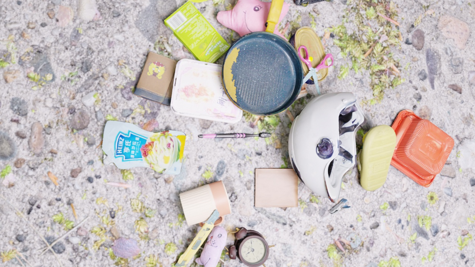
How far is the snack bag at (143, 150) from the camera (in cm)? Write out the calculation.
Edges: (102, 142), (183, 154)
Real span parallel to the image plane ~ 19.3 cm
Span in the image = sqrt((183 - 102)**2 + (154 - 142)**2) = 82 px
Focal length ~ 340 px
Depth = focal length * real span / span in the image = 340 * 19.3 / 82 = 80.0 cm
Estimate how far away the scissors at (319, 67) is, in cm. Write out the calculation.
Edges: (301, 45), (319, 94)
Real span parallel to the image plane ~ 13.3 cm
Span in the image = sqrt((319 - 301)**2 + (94 - 45)**2) = 52 px
Depth = focal length * real span / span in the image = 340 * 13.3 / 52 = 87.0 cm
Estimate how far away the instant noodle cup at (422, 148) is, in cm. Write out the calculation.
Edges: (391, 125), (445, 162)
Real span parallel to the image plane ~ 17.9 cm
Span in the image = sqrt((445 - 391)**2 + (162 - 125)**2) = 65 px
Depth = focal length * real span / span in the image = 340 * 17.9 / 65 = 93.6 cm
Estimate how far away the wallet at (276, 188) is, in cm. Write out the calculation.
Edges: (254, 188), (297, 188)
Real span parallel to the image plane ~ 11.2 cm
Span in the image = 297 - 254 = 43 px
Depth = focal length * real span / span in the image = 340 * 11.2 / 43 = 88.6 cm
